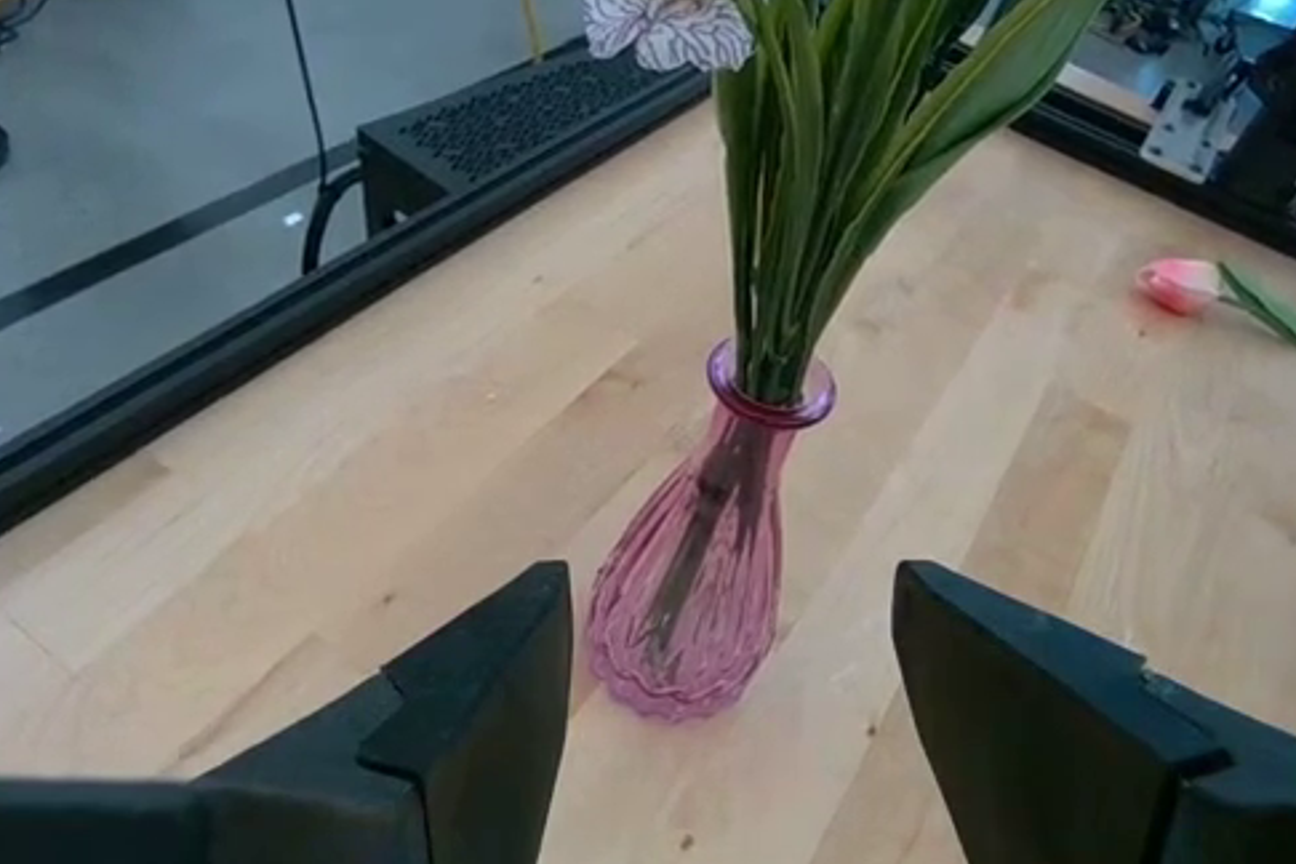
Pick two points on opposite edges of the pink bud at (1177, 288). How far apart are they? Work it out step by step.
Physical size: about 5.8 cm
Edges: (1137, 288), (1220, 288)
Size in the image = 1220 - 1137 = 83 px
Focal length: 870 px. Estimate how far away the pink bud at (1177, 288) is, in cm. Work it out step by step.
Depth = focal length * physical size / size in the image = 870 * 5.8 / 83 = 60.8 cm
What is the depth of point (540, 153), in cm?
52.6
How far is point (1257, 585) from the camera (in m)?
0.42
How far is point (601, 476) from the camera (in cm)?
39.4
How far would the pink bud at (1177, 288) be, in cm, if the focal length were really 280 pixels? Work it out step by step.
Depth = focal length * physical size / size in the image = 280 * 5.8 / 83 = 19.6 cm
